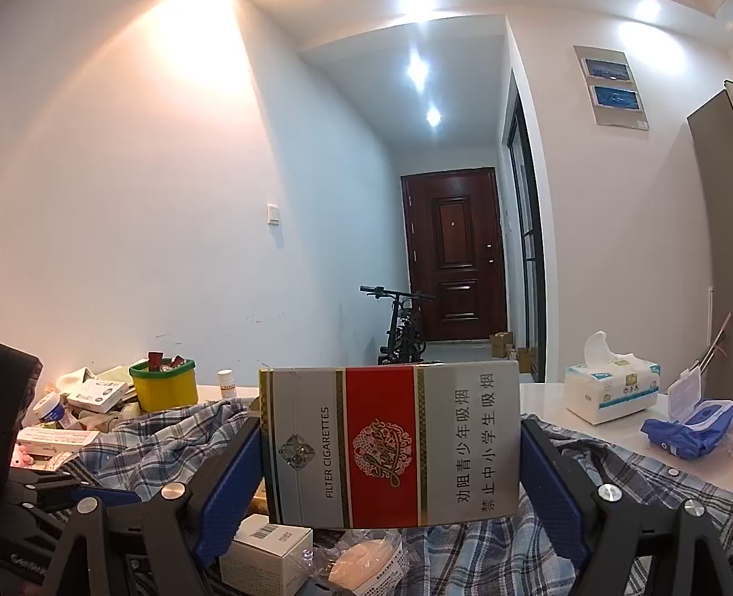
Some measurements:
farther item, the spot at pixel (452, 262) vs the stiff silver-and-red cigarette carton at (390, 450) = the spot at pixel (452, 262)
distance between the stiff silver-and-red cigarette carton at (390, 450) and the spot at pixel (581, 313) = 156.0 centimetres
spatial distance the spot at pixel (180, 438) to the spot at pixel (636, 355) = 176.2 centimetres
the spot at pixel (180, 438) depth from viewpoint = 39.8 centimetres
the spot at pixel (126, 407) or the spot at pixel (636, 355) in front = the spot at pixel (126, 407)
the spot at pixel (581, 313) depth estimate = 132.2 centimetres
